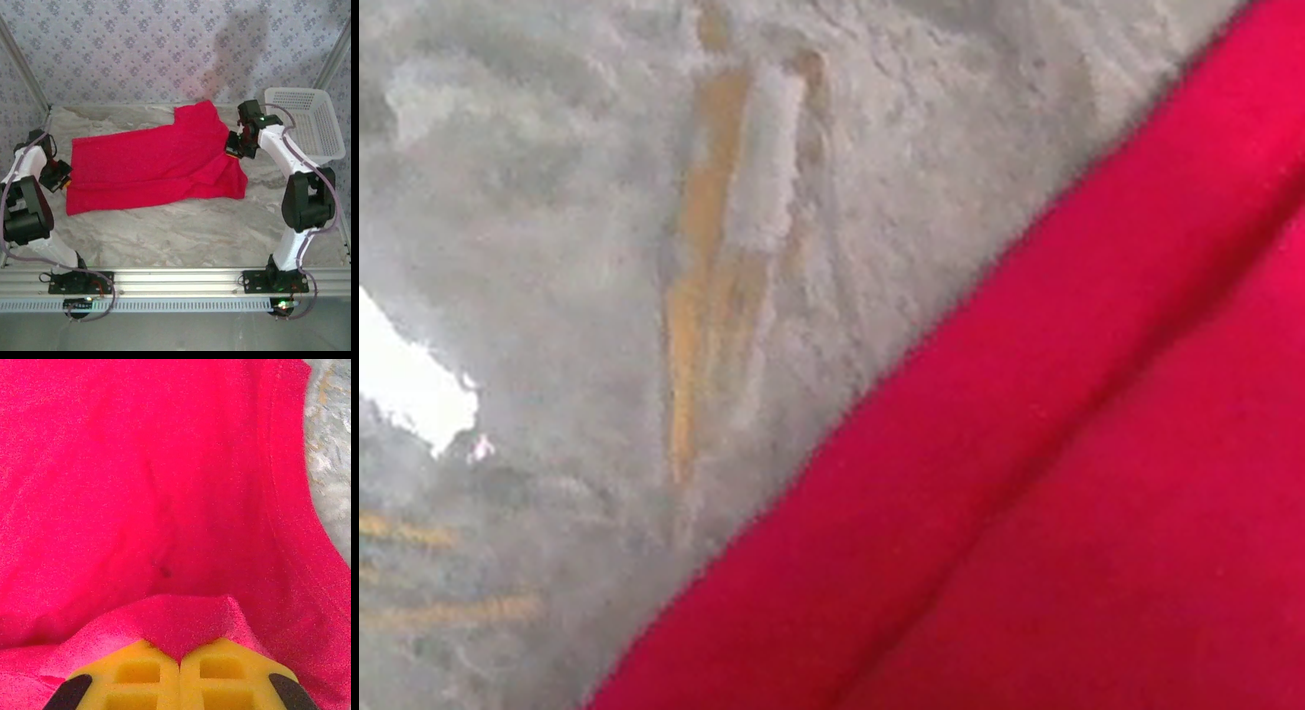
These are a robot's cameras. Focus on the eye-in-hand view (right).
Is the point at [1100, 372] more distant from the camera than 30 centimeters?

no

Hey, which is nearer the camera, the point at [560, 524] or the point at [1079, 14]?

the point at [1079, 14]

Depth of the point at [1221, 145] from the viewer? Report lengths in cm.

approx. 13 centimeters

